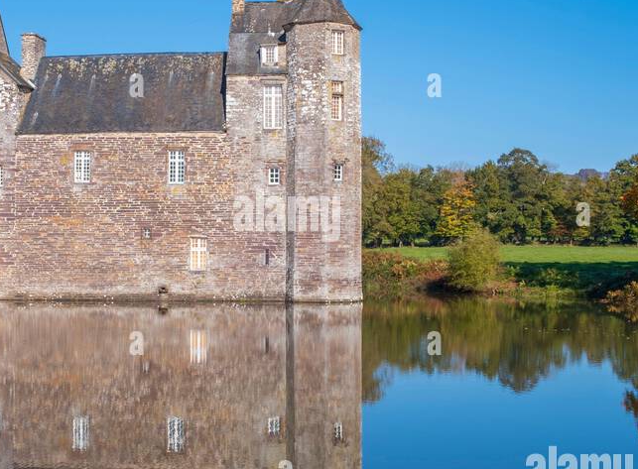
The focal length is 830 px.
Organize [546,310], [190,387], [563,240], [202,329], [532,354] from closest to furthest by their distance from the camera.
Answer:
1. [190,387]
2. [532,354]
3. [202,329]
4. [546,310]
5. [563,240]

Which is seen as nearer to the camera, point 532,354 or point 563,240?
point 532,354

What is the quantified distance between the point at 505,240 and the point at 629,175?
11757 millimetres

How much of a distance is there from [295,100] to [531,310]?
38.8 ft

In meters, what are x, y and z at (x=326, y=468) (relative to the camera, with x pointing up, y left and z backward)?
(-2.65, -0.09, -9.31)

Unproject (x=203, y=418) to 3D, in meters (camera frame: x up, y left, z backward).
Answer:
(-2.64, 1.65, -11.71)

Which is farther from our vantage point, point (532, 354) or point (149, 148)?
point (149, 148)

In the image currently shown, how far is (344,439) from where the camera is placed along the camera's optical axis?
35.0 feet

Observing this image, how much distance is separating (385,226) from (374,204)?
6.09 feet

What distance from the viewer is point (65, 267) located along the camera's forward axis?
33252 mm

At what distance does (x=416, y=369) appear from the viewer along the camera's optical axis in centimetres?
1668

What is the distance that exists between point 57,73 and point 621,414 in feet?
98.1

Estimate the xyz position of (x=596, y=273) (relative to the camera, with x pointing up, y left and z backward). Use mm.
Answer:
(-1924, -13659, -41371)

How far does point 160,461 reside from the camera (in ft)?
31.2

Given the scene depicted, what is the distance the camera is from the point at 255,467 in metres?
9.38

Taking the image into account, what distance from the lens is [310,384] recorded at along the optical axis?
47.5 feet

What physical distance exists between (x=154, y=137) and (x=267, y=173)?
15.9ft

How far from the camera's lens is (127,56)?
3629 centimetres

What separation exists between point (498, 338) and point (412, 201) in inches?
1889

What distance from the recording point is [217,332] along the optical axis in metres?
21.9

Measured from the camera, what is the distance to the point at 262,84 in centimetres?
3274

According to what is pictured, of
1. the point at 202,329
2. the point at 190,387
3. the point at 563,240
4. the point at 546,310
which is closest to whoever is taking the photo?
the point at 190,387
